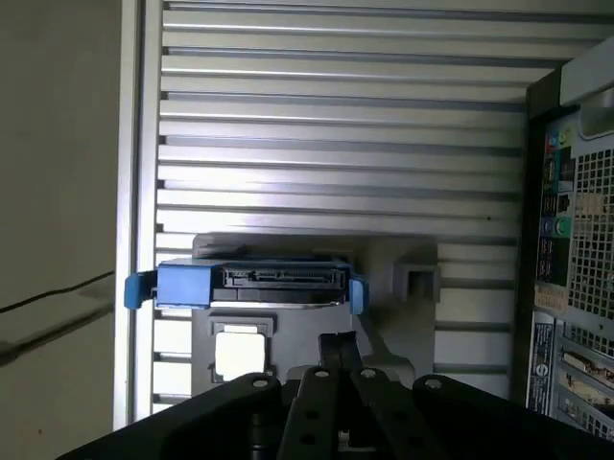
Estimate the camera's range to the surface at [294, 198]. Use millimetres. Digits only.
344
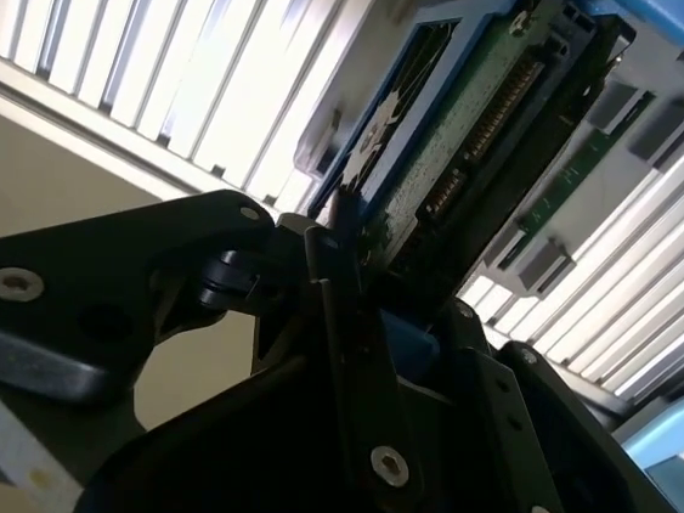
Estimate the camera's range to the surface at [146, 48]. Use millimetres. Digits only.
301
